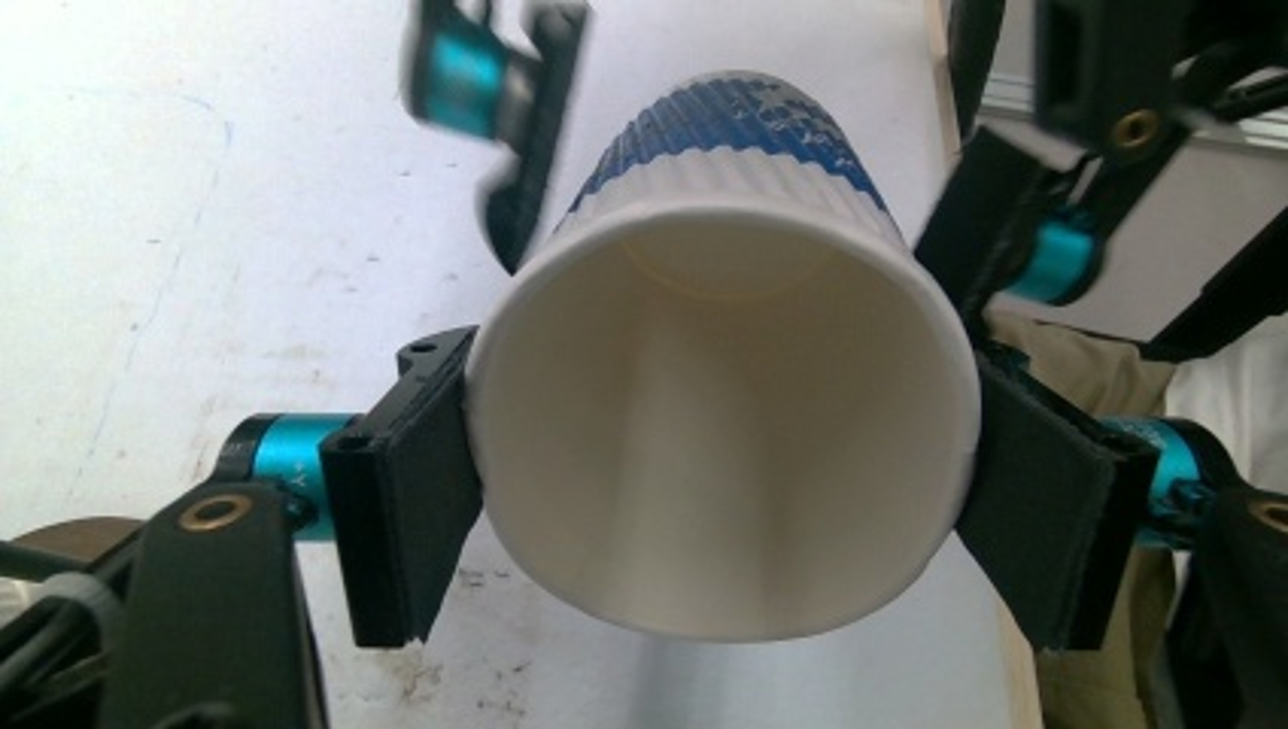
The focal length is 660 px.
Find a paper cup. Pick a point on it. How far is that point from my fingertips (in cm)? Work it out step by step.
Where the fingertips would meet: at (700, 406), depth ≈ 11.4 cm
Paper cup: at (721, 402), depth ≈ 14.5 cm
Forward = object depth - fingertip depth = 14.5 - 11.4 = 3.1 cm
Right of the fingertips ≈ 0.7 cm
Down from the fingertips ≈ 0.1 cm
Straight-line distance = √(forward² + right² + down²) = √(3.1² + 0.7² + 0.1²) = 3.2 cm
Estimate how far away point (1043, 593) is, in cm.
7.5
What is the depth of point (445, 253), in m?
0.25
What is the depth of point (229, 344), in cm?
23.8
